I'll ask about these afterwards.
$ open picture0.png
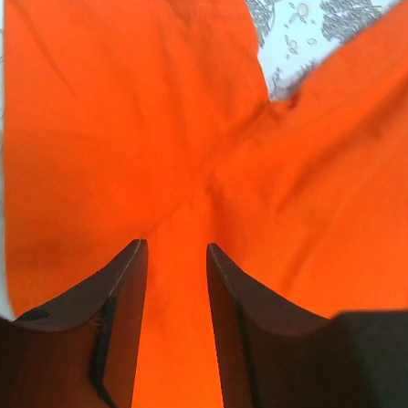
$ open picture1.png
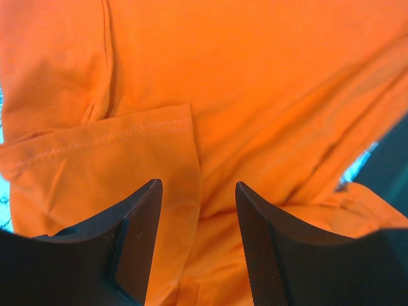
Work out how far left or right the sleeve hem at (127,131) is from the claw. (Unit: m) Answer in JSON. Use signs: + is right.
{"right_m": -0.050}

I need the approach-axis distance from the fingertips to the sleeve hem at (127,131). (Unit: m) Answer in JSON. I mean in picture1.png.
{"value_m": 0.046}

